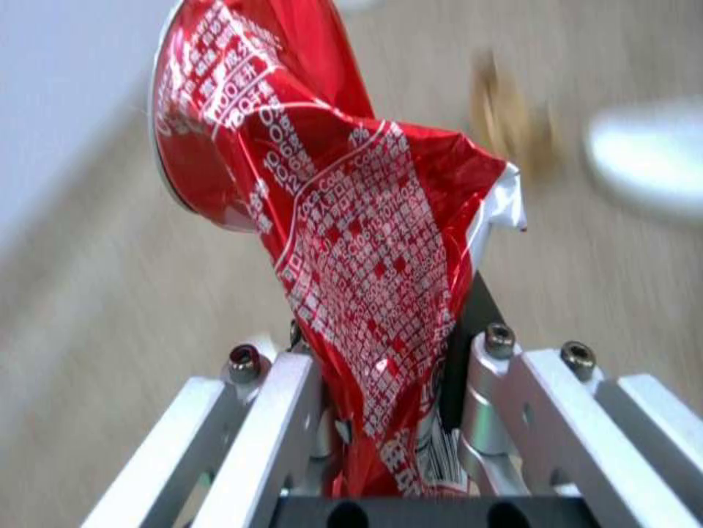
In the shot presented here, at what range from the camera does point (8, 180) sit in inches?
25.65

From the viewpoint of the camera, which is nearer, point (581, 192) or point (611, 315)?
point (611, 315)

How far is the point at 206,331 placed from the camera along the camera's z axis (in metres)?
0.440

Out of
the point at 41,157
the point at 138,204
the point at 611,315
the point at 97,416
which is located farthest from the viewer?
the point at 41,157

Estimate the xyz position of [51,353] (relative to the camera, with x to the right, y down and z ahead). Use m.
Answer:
(-0.398, 0.089, 0.465)

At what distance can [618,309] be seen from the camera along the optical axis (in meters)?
0.355

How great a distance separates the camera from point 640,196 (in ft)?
1.349

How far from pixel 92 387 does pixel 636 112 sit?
747mm

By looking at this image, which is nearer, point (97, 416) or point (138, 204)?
point (97, 416)

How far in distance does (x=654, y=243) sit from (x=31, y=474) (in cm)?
70.4

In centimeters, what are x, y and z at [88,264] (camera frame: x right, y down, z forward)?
(-40.1, 0.1, 53.4)

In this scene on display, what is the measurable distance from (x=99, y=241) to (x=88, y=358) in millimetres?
169

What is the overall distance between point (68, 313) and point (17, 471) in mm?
159

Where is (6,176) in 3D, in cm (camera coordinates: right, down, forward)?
(-63.5, -11.9, 64.7)

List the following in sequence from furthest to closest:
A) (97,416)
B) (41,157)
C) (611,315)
1. (41,157)
2. (97,416)
3. (611,315)

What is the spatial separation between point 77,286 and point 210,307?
23.1 cm

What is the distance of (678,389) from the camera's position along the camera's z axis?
1.026ft

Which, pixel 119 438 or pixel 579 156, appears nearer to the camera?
pixel 119 438

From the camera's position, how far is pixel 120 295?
1.619ft

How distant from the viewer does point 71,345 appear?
46.6 cm

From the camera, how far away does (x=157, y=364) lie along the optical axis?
43.1 cm

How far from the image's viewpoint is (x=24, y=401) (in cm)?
43.7

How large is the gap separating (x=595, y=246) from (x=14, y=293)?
2.605 feet
